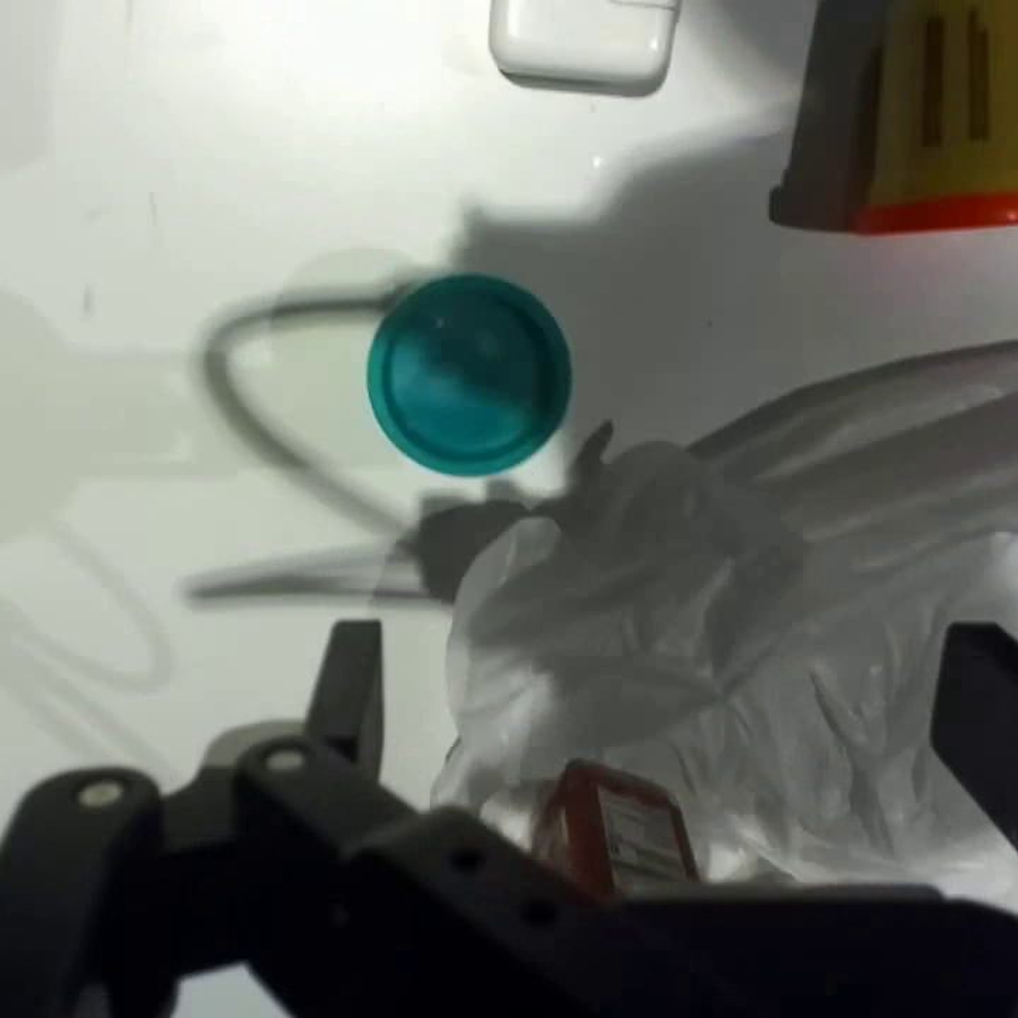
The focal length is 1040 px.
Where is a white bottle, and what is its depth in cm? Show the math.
Pixel: (567, 40)
Edge pixels: (491, 44), (672, 44)
Size in pixels = 672 - 491 = 181 px
Actual size ≈ 4.5 cm
Distance = focal length · actual size / size in pixels = 1040 · 4.5 / 181 = 25.9 cm
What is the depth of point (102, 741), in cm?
36.4
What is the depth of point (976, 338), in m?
0.31
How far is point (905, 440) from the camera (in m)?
0.30
